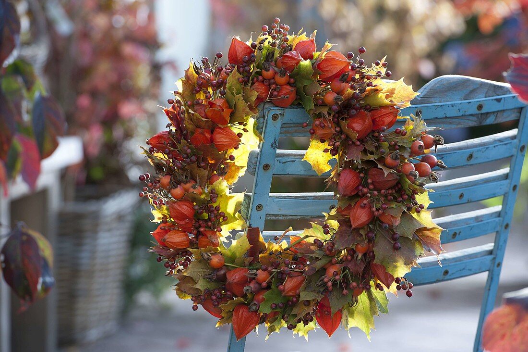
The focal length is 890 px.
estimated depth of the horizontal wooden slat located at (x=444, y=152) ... 1235 millimetres
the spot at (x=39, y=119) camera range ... 1492 millimetres
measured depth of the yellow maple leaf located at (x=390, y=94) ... 1156 millimetres
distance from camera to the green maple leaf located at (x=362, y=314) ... 1181 millimetres
